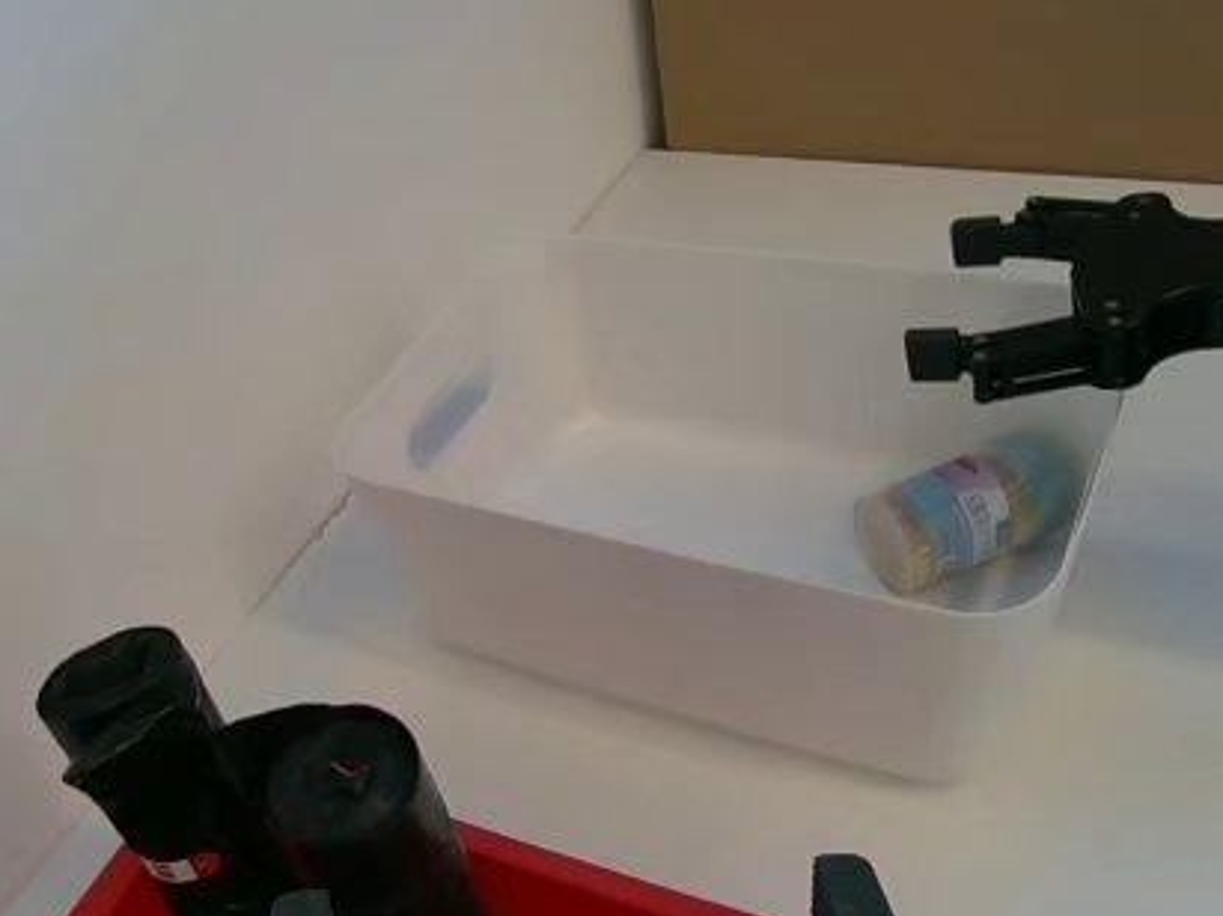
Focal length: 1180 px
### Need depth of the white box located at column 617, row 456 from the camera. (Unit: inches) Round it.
25 inches.

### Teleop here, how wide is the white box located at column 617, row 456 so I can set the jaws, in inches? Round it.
9 inches.

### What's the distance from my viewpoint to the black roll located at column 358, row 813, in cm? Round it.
31 centimeters.

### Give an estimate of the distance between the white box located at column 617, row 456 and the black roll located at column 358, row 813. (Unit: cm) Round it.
37 centimeters.

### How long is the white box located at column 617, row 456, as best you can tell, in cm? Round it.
31 centimeters.

